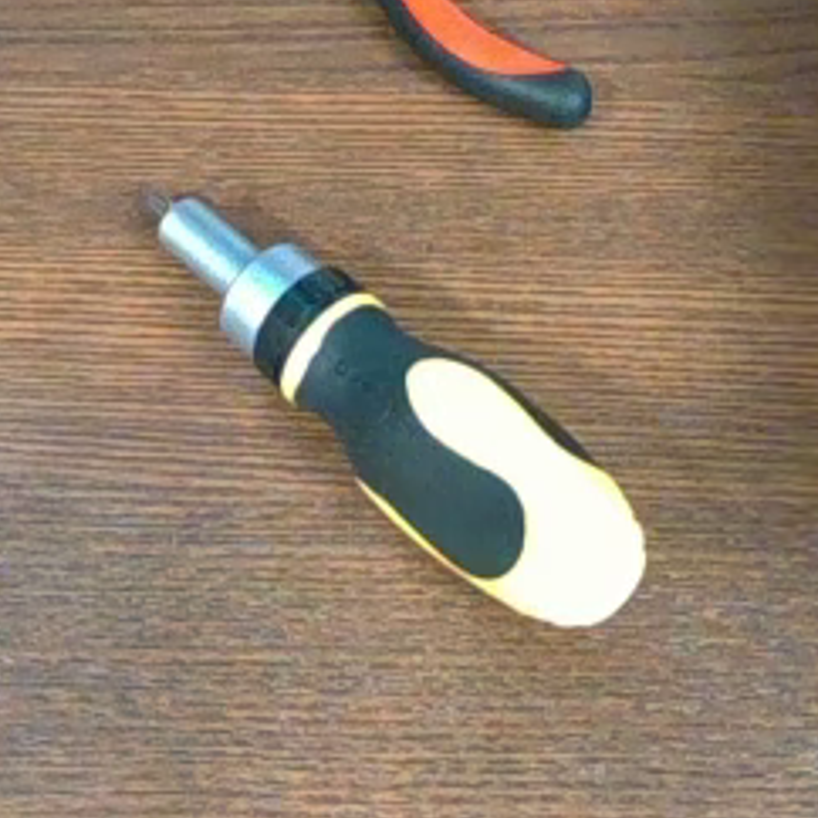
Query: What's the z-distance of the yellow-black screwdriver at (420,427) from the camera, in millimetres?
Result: Maybe 178 mm.
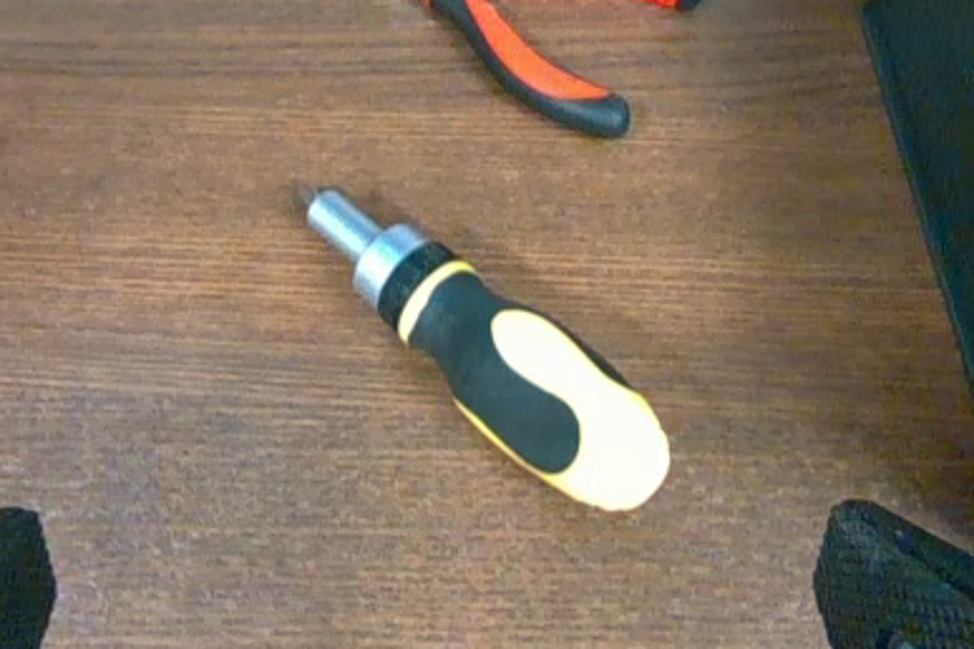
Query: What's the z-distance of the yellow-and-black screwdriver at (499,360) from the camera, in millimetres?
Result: Maybe 178 mm.
